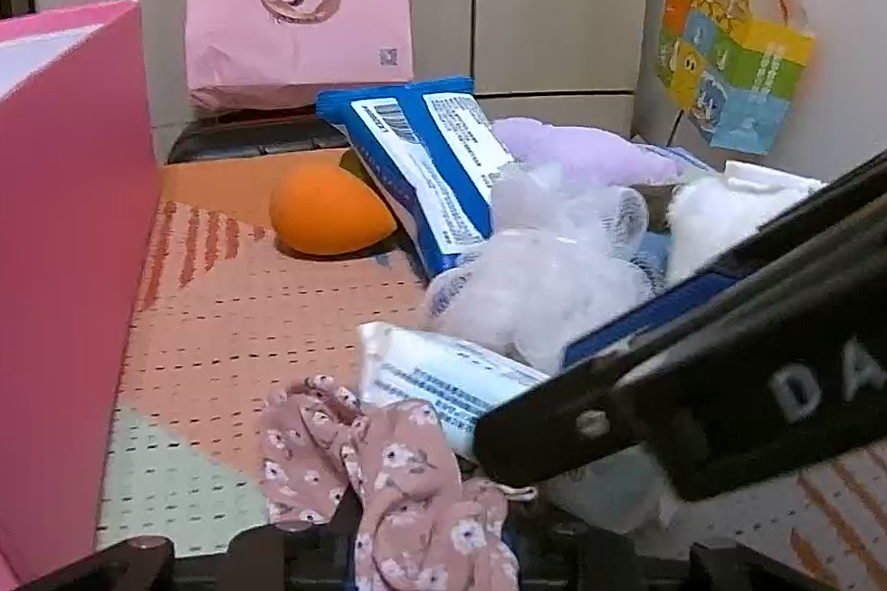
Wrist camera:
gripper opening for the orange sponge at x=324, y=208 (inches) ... 1.7
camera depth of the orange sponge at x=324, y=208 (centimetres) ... 27.5
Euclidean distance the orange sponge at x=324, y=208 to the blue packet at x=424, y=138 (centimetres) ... 5.4
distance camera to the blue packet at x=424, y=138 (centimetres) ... 28.6
